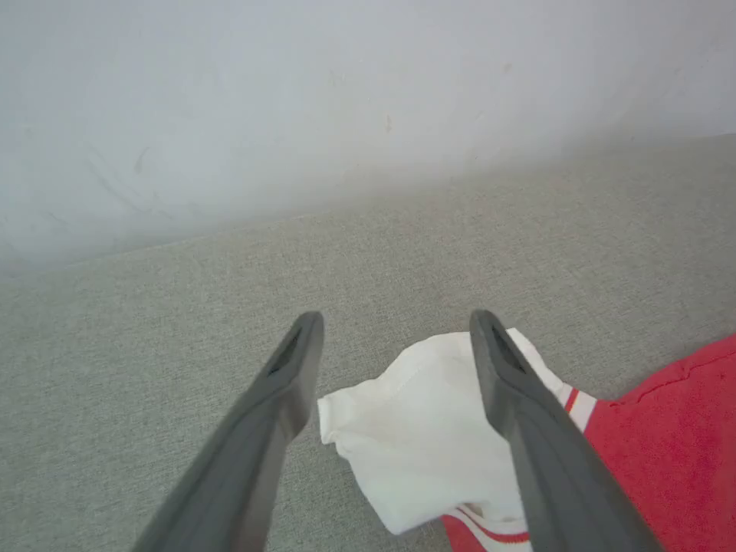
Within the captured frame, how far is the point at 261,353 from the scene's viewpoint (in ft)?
0.777

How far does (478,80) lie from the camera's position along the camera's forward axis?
0.373 m

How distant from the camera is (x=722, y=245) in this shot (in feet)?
0.972

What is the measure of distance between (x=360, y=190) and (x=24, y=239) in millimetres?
333

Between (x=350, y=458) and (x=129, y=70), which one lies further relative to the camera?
(x=129, y=70)

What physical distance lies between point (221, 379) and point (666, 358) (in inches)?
10.97

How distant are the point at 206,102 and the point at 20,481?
10.94 inches

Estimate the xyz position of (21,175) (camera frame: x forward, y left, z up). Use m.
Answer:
(0.335, 0.288, 0.084)

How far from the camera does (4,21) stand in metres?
0.243

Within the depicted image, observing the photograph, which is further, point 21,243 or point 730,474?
point 21,243

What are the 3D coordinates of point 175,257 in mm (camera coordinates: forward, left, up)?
(296, 142, 14)

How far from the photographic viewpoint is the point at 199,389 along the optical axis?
0.224 m

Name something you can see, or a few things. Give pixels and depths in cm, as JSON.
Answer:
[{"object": "pale wall", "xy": [307, 115], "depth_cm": 35.8}]

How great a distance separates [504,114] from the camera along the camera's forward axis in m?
0.422

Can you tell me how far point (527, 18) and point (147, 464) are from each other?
0.441 metres

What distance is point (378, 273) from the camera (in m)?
0.276

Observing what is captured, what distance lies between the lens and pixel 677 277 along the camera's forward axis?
0.272 meters
